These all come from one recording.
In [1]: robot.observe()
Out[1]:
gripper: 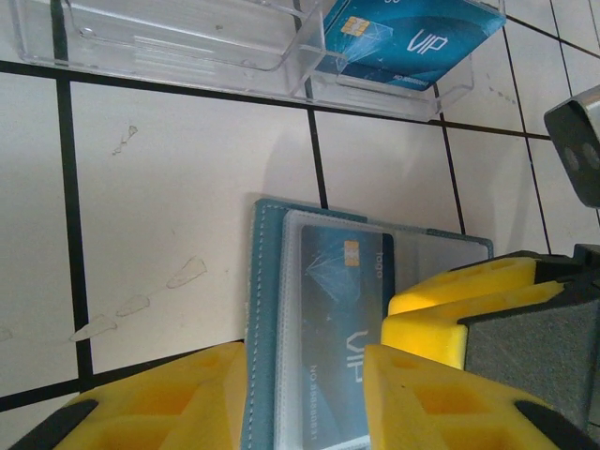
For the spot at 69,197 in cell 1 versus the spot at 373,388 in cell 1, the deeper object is the spot at 69,197 in cell 1.
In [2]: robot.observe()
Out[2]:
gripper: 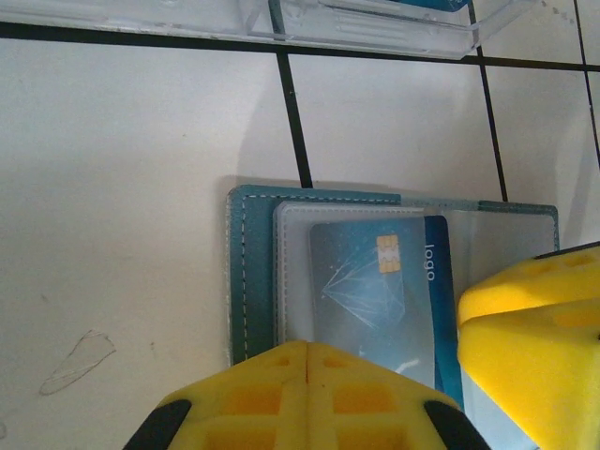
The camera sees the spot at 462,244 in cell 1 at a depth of 205 millimeters.
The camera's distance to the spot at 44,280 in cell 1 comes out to 111 millimeters.
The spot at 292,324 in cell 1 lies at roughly 143 millimeters from the camera.
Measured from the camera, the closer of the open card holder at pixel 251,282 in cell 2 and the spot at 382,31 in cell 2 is the open card holder at pixel 251,282 in cell 2.
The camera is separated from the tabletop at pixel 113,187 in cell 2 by 83 millimeters.
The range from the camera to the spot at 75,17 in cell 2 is 81 millimeters.
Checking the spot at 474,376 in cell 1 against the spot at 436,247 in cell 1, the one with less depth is the spot at 474,376 in cell 1.
